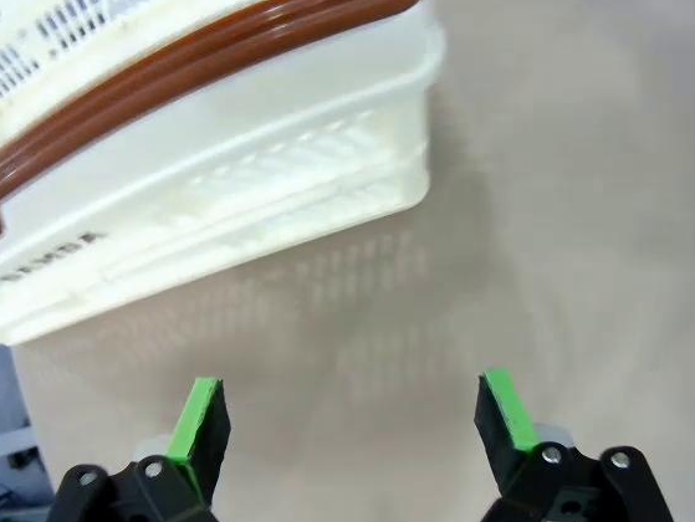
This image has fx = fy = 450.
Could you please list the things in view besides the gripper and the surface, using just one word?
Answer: Basket
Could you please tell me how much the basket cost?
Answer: The photo can't show that.
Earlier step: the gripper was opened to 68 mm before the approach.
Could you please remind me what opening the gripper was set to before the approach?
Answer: It was 68 mm.
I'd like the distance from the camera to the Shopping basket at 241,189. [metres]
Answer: 0.18 metres
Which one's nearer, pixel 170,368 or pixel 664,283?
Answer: pixel 664,283
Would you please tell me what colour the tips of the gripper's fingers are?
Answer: The tips of the gripper's fingers are green.
